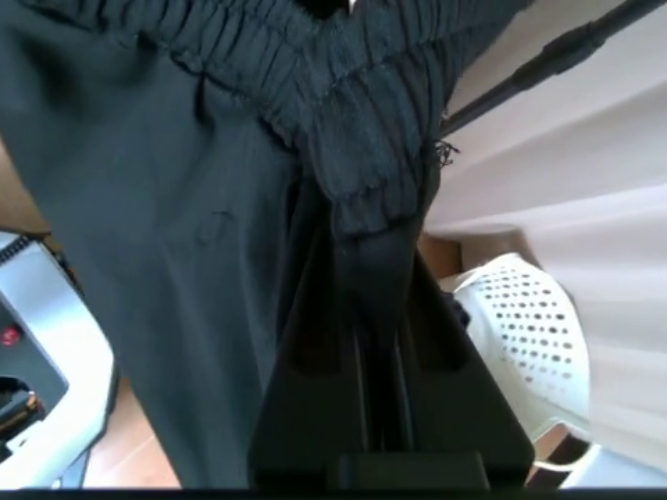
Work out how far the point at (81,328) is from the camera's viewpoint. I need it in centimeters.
76.8 cm
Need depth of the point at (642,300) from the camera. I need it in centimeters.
81.7 cm
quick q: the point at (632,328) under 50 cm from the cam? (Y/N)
N
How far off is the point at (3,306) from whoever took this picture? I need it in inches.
28.8 in
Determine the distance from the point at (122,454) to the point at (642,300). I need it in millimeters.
1122 mm
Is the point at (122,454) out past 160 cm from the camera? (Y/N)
N
